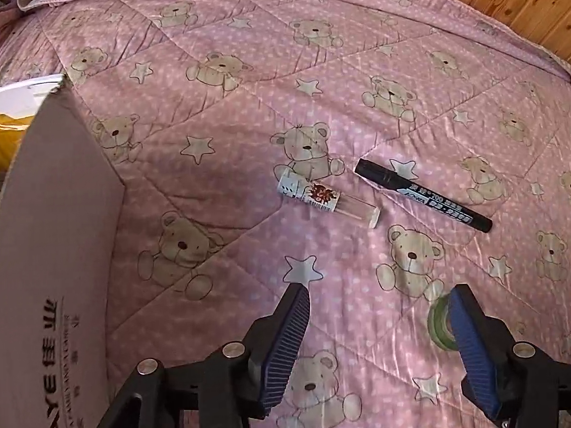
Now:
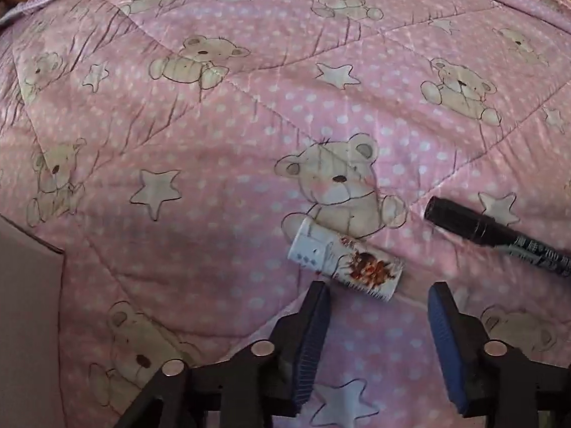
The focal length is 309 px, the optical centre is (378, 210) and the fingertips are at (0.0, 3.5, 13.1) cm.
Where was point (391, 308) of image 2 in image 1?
[333, 216]
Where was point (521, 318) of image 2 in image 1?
[417, 235]
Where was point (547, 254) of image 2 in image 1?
[433, 197]
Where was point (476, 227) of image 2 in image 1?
[384, 176]
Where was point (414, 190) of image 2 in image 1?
[350, 156]
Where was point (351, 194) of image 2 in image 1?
[313, 156]
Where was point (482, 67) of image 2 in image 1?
[409, 82]
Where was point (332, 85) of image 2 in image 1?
[305, 93]
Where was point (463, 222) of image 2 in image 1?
[376, 173]
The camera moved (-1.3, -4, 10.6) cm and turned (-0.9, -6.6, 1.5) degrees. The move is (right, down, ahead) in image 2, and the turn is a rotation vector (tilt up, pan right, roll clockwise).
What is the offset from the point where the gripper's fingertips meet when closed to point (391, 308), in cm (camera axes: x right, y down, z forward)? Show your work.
In image 1: (333, 216)
Lens distortion: small
Without the rotation = (333, 216) rotated by (0.9, 6.6, -1.5) degrees = (369, 212)
Disparity in y = 212 - 308 = -96 px
Pixels from centre = 212 - 210 = 2 px
Depth = (focal length × move down - pixels from centre × move ahead) / disparity = (309 × (-4) - 2 × 10.6) / (-96) = (-1236 - 21.2) / (-96) = -1257.2 / (-96) = 13.1 cm
Right of the camera ≈ 0.6 cm
Down from the camera ≈ 4.3 cm
From the fingertips = (right, down, depth) - fingertips = (0.6, 4.3, 13.1) - (0.0, 3.5, 13.1) = (0.6, 0.8, 0.0) cm
Would the fingertips close on that exact spot? yes
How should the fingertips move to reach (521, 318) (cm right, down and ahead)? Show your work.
In image 1: (417, 235)
Lens distortion: too large to triangulate
Depth ≈ 13.9 cm
Right of the camera ≈ 7.3 cm
Down from the camera ≈ 5.6 cm
From the fingertips = (right, down, depth) - fingertips = (7.3, 5.6, 13.9) - (0.0, 3.5, 13.1) = (7.3, 2.1, 0.8) cm
Would the fingertips close on that exact spot? no
